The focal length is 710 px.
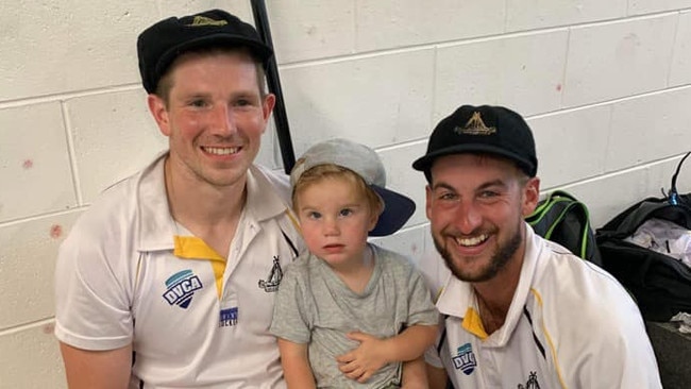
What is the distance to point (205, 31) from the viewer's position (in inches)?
52.0

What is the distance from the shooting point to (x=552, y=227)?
78.6 inches

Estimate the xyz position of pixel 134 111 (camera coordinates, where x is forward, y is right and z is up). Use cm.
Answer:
(157, -46, 18)

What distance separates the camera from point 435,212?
1439mm

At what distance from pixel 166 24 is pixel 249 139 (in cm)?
27

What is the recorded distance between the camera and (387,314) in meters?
1.48

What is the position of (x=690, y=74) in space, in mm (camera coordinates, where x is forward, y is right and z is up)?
(2406, 1167, 405)

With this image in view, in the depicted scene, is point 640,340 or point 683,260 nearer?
point 640,340

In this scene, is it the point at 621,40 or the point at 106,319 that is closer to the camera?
the point at 106,319

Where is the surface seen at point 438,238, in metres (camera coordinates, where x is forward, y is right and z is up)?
(1.44, 0.19, -0.09)

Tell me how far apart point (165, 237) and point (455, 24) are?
96 cm

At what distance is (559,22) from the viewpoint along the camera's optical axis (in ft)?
6.76

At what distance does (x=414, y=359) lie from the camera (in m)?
1.50

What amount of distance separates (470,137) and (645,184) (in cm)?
136

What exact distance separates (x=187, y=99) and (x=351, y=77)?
54 centimetres

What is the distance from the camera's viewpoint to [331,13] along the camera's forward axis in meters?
1.70

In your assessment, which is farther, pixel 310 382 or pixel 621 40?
pixel 621 40

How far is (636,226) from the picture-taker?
223cm

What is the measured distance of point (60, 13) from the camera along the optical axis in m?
1.43

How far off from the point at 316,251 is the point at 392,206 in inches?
7.6

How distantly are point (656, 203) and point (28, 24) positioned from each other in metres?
1.90
